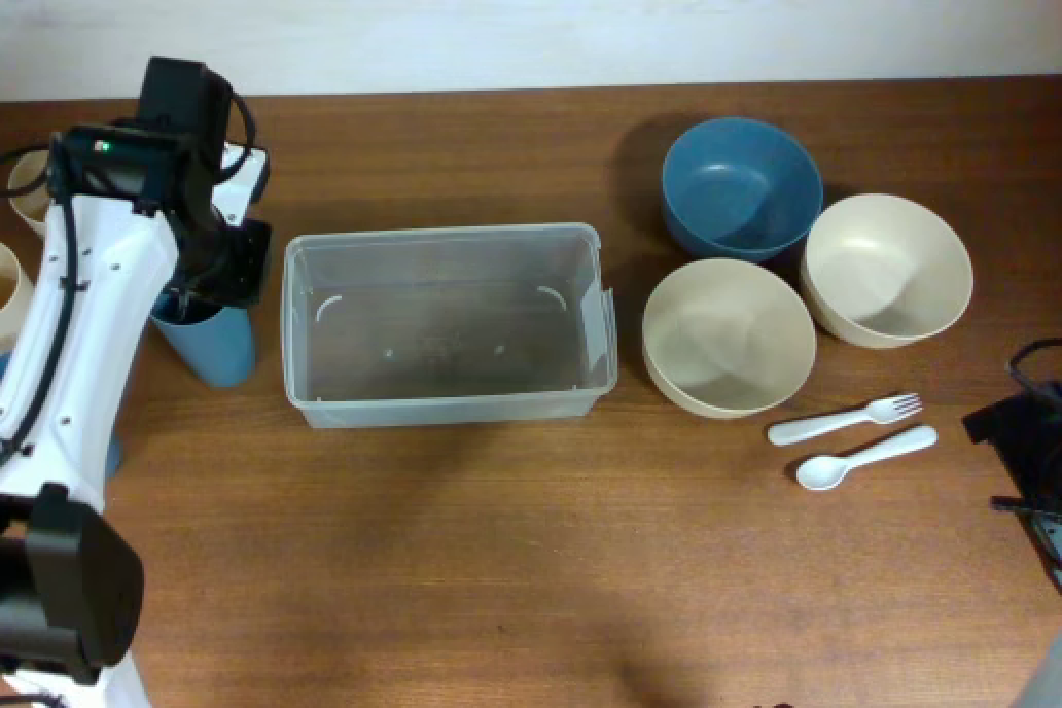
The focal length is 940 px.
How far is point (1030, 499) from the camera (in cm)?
63.8
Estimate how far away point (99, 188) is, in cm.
52.9
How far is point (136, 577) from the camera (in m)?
0.523
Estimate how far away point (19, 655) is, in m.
0.492
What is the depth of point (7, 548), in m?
0.505
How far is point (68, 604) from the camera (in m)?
0.458
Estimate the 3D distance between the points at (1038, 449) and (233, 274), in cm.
58.4
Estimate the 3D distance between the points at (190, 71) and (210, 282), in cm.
16.2
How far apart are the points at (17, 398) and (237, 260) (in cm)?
27.3
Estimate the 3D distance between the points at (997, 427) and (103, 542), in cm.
61.1
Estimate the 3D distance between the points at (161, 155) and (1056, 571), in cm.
64.6
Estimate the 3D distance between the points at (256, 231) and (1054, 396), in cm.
59.1
